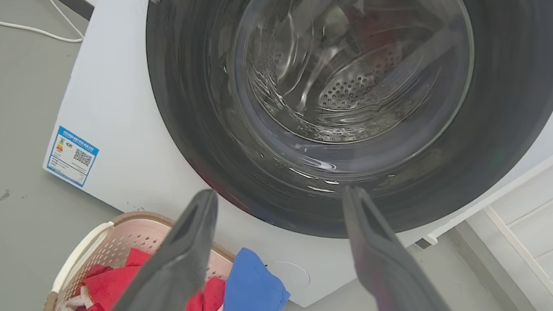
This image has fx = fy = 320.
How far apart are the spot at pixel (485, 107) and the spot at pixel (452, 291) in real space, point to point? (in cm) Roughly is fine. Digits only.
119
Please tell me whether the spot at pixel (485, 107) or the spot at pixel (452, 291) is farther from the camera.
spot at pixel (452, 291)
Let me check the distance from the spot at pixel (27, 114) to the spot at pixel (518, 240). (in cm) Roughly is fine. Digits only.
210
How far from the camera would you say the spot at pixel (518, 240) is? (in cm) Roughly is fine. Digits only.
159
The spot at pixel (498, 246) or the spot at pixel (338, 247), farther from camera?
spot at pixel (498, 246)
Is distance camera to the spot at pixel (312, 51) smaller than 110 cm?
yes
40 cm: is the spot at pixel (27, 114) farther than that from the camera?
yes
